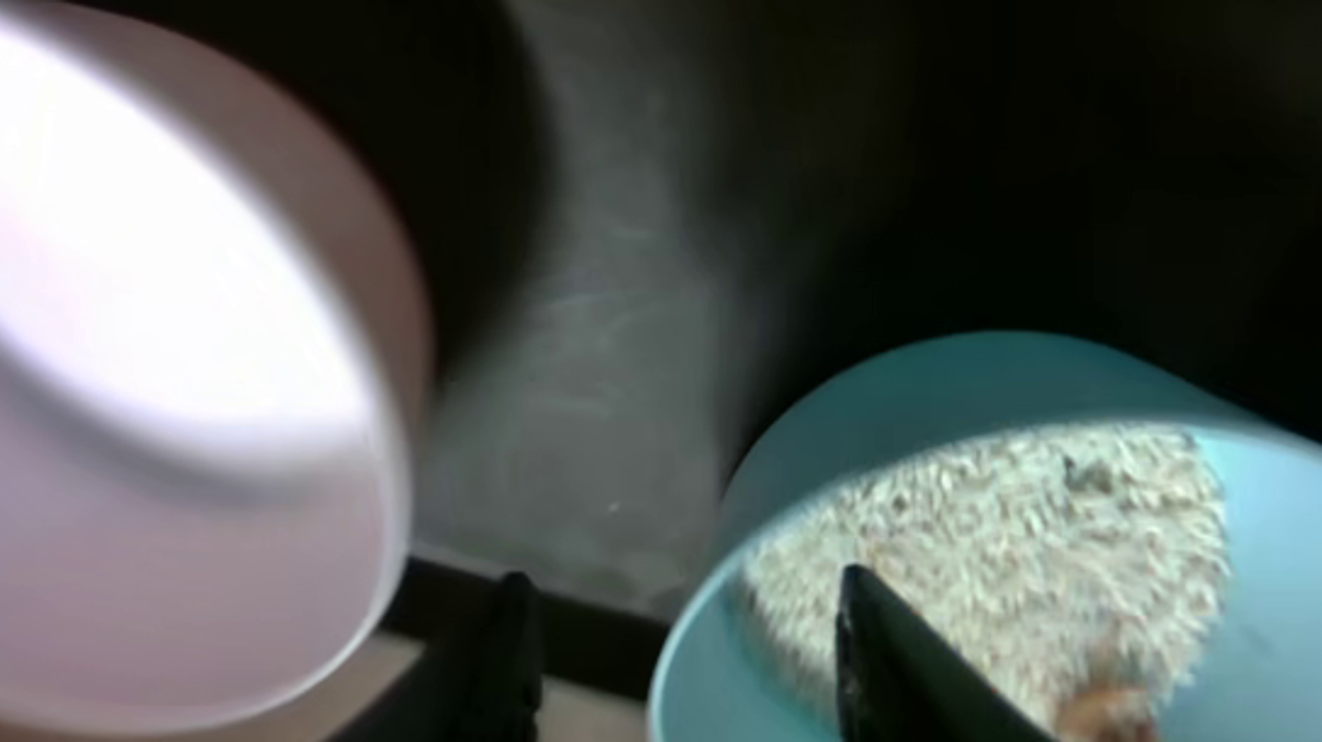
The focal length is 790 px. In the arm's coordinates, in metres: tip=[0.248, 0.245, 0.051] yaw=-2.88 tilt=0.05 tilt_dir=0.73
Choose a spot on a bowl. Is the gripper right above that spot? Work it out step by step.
Bowl: at (1315, 709)
Where the gripper would land: (687, 391)
Offset right in the image ≈ 0.112 m
Offset up in the image ≈ -0.043 m
Image right, in the arm's axes = (cos(yaw), sin(yaw)) = (cos(-2.88), sin(-2.88)) = (-0.966, -0.259)
Image up, in the arm's axes = (-sin(yaw), cos(yaw)) = (0.259, -0.966)
Move = offset right × image right + offset up × image up = 0.112 × (-0.966, -0.259) + (-0.043) × (0.259, -0.966) = (-0.119, 0.013) m
New position = tip + move = (0.248, 0.245) + (-0.119, 0.013) = (0.129, 0.258) m
Distance to move = √((-0.119)² + 0.013²) = 0.120 m
Lined up (within 0.02 m)? 0.120 ≥ 0.02, so no
